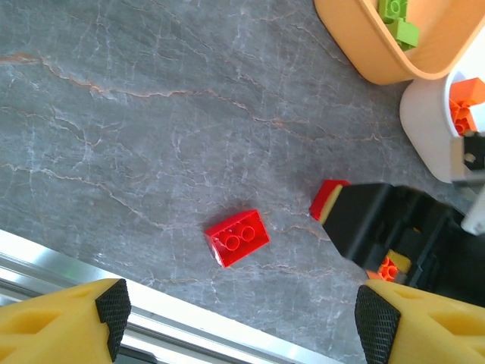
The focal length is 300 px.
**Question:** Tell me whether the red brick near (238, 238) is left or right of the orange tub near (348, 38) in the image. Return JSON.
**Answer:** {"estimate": "left"}

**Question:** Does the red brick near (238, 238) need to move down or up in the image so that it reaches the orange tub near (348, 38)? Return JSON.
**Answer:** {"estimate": "up"}

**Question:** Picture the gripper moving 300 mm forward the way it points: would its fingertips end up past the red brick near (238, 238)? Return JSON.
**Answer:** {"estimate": true}

